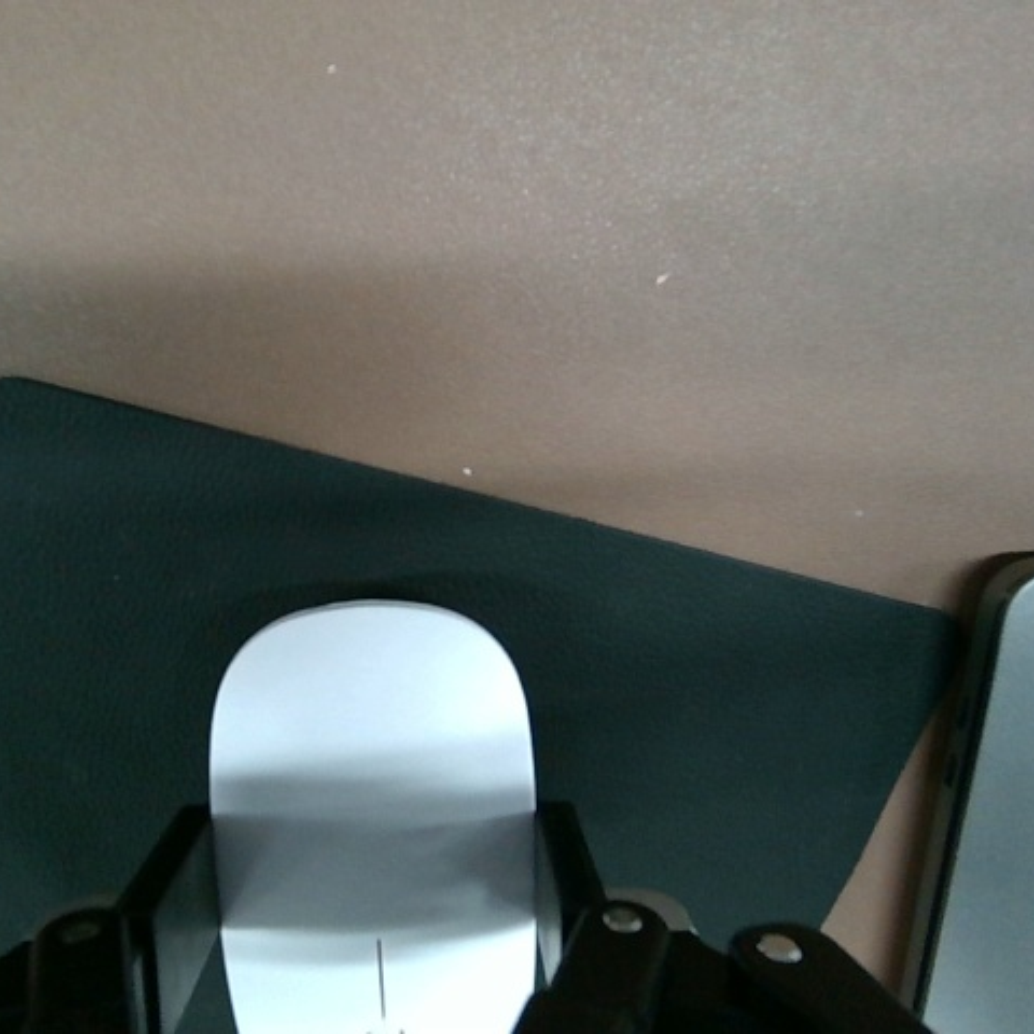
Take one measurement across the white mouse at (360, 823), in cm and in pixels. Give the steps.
Actual size: about 5.9 cm
Opposite edges: (214, 836), (535, 808)
Apparent size = sqrt((535 - 214)^2 + (836 - 808)^2) = 322 px
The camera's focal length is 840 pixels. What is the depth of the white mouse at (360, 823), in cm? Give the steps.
Depth = focal length * actual size / apparent size = 840 * 5.9 / 322 = 15.4 cm
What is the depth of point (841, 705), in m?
0.18
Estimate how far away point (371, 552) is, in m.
0.17
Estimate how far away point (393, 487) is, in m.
0.16
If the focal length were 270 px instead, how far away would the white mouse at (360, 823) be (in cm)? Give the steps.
Depth = focal length * actual size / apparent size = 270 * 5.9 / 322 = 4.9 cm
